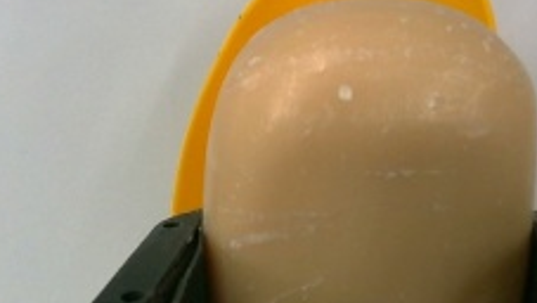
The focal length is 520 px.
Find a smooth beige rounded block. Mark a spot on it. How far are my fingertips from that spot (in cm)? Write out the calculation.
Where the fingertips would meet: pixel (365, 242), depth ~ 11.4 cm
Smooth beige rounded block: pixel (367, 192), depth ~ 7.6 cm
Ahead = object depth - fingertip depth = 7.6 - 11.4 = -3.8 cm
Right of the fingertips ~ -0.3 cm
Down from the fingertips ~ -1.0 cm
Total distance = sqrt(ahead**2 + right**2 + down**2) = sqrt((-3.8)**2 + (-0.3)**2 + (-1.0)**2) = 3.9 cm
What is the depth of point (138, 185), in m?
0.201
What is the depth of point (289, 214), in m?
0.078
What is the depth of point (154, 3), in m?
0.189
